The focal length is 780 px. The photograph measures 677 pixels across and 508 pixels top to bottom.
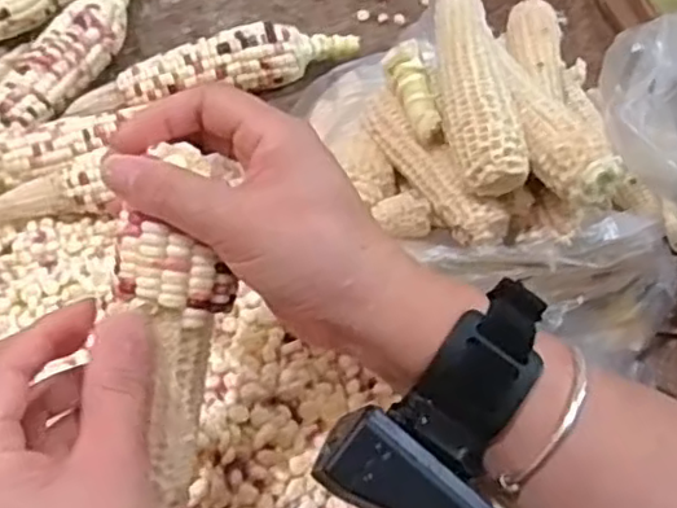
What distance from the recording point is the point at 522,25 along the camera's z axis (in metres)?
0.483

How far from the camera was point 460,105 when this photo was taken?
399 mm

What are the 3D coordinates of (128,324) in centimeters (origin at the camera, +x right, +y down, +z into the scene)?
(-7.9, 2.6, 30.8)

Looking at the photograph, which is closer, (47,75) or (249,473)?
(249,473)

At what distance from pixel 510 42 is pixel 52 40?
1.173ft

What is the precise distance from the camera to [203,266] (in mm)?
319

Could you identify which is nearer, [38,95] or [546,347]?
[546,347]

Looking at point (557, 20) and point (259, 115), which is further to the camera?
point (557, 20)

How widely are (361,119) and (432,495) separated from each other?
236 mm

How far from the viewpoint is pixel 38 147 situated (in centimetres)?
55.8

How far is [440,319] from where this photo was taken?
295 mm

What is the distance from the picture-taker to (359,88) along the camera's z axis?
519 millimetres

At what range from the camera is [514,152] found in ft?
1.245

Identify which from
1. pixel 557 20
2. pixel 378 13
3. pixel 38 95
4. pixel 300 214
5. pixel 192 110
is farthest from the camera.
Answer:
pixel 378 13

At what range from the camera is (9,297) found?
50.8 cm

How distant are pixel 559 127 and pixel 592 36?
290 mm

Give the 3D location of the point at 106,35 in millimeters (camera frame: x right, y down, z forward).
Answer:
(-186, -177, 638)

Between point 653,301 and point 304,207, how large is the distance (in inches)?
10.08

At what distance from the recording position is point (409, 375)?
12.05 inches

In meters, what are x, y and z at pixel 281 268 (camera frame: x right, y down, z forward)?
(-0.021, 0.005, 0.296)

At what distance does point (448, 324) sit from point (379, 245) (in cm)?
3.9

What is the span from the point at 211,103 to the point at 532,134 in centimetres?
17.0

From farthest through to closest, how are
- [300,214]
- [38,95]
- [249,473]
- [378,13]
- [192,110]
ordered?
[378,13] > [38,95] > [249,473] > [192,110] > [300,214]
